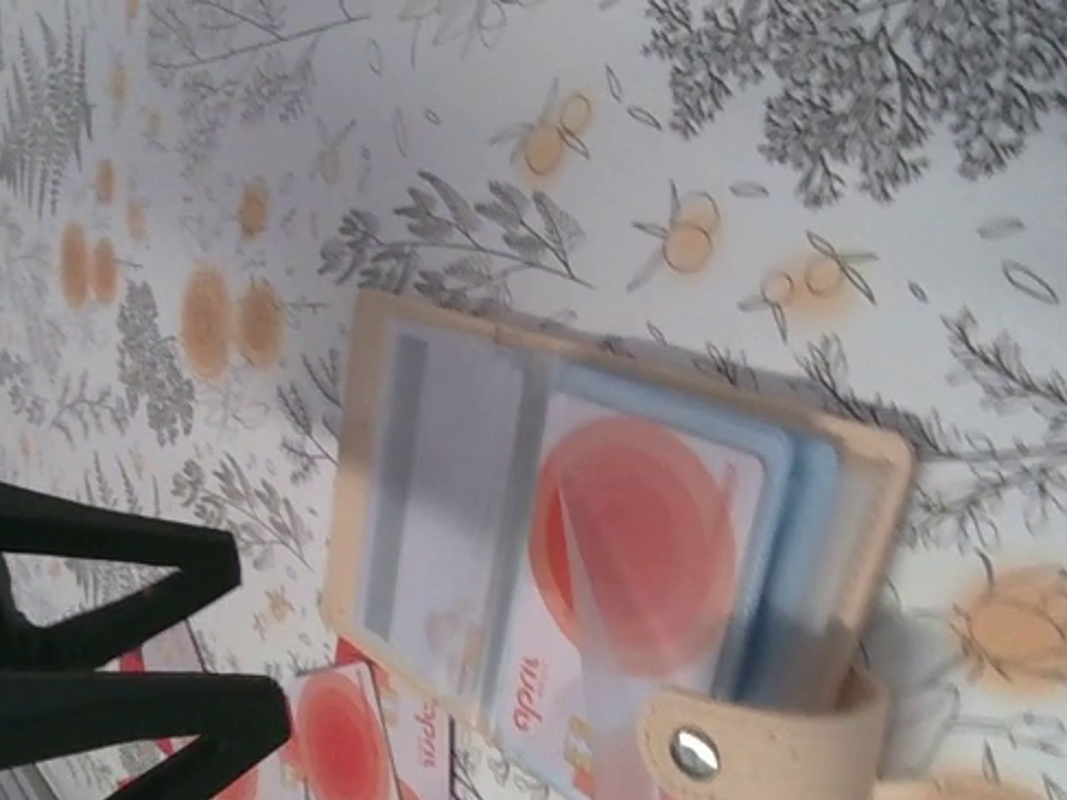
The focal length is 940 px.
Input: Let's figure out how wide the card holder at (x=468, y=392) is. No need to be exact. Tell me briefly.
Output: The real width of the card holder at (x=468, y=392) is roughly 10 cm.
